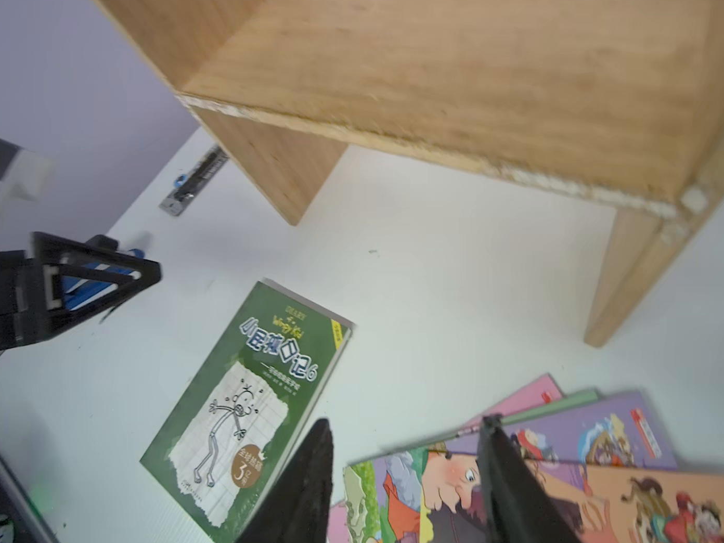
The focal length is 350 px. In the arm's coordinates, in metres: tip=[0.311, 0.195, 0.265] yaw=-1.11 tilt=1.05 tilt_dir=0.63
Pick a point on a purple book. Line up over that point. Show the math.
Purple book: at (612, 431)
Going straight down, the gripper lands at: (483, 464)
Error right in the picture: about 0.105 m
Error up in the picture: about 0.021 m
Picture right, in the arm's axes = (cos(yaw), sin(yaw)) = (cos(-1.11), sin(-1.11)) = (0.445, -0.896)
Picture up, in the arm's axes = (-sin(yaw), cos(yaw)) = (0.896, 0.445)
Move = error right * picture right + error up * picture up = 0.105 * (0.445, -0.896) + 0.021 * (0.896, 0.445) = (0.066, -0.085) m
Target = tip + move = (0.311, 0.195) + (0.066, -0.085) = (0.377, 0.110) m
Length of the move = sqrt(0.066^2 + (-0.085)^2) = 0.108 m
Lined up to begin with (within 0.02 m)? 0.108 >= 0.02, so no
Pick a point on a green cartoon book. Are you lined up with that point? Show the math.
Green cartoon book: at (217, 453)
Going straight down, the gripper lands at: (483, 464)
Error right in the picture: about -0.264 m
Error up in the picture: about 0.007 m
Picture right, in the arm's axes = (cos(yaw), sin(yaw)) = (cos(-1.11), sin(-1.11)) = (0.445, -0.896)
Picture up, in the arm's axes = (-sin(yaw), cos(yaw)) = (0.896, 0.445)
Move = error right * picture right + error up * picture up = -0.264 * (0.445, -0.896) + 0.007 * (0.896, 0.445) = (-0.111, 0.240) m
Target = tip + move = (0.311, 0.195) + (-0.111, 0.240) = (0.200, 0.435) m
Length of the move = sqrt((-0.111)^2 + 0.240^2) = 0.264 m
Lined up (within 0.02 m)? 0.264 >= 0.02, so no
